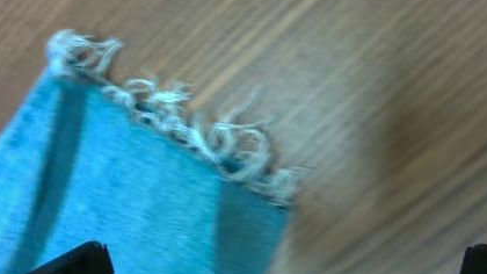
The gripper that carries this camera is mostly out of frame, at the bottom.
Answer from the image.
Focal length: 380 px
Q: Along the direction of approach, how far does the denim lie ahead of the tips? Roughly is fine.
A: 8 centimetres.
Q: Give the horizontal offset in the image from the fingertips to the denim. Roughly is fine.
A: Left 10 centimetres.
